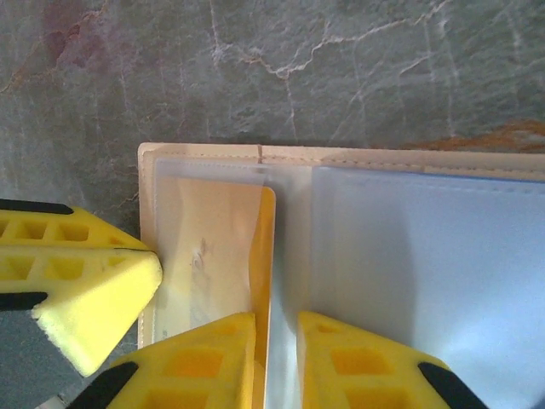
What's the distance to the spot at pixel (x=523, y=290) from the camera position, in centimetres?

The spot at pixel (x=523, y=290) sits about 6.5 centimetres away.

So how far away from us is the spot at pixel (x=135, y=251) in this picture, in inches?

The camera is 4.5 inches from the spot at pixel (x=135, y=251).

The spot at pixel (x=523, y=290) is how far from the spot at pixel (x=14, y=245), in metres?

Just about 0.133 metres.

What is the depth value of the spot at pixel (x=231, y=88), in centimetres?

I'd estimate 10.2 centimetres.

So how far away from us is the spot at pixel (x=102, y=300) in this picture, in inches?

3.9 inches.

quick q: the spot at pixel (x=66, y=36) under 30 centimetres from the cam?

yes

